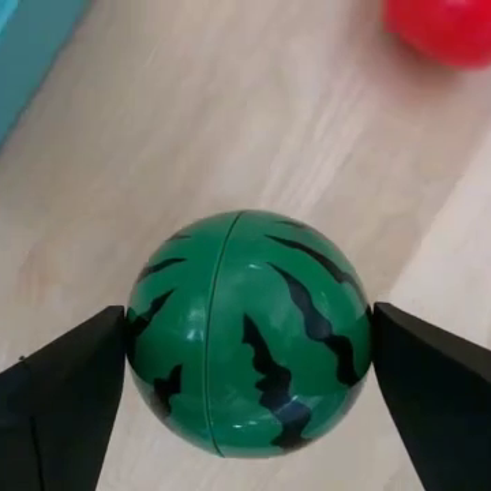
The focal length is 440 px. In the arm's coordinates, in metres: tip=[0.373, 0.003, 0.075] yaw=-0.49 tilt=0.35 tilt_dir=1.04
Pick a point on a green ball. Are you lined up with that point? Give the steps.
Green ball: at (247, 328)
Spot straight below the gripper: (247, 323)
Gap right in the image ≈ -0.002 m
Gap up in the image ≈ 0.004 m
Image right, in the arm's axes = (cos(yaw), sin(yaw)) = (cos(-0.49), sin(-0.49)) = (0.882, -0.471)
Image up, in the arm's axes = (-sin(yaw), cos(yaw)) = (0.471, 0.882)
Move = gap right * image right + gap up * image up = -0.002 * (0.882, -0.471) + 0.004 * (0.471, 0.882) = (0.000, 0.004) m
Goal = tip + move = (0.373, 0.003) + (0.000, 0.004) = (0.373, 0.007) m
Distance to move = sqrt(0.000^2 + 0.004^2) = 0.004 m
Lined up (within 0.02 m)? 0.004 < 0.02, so yes
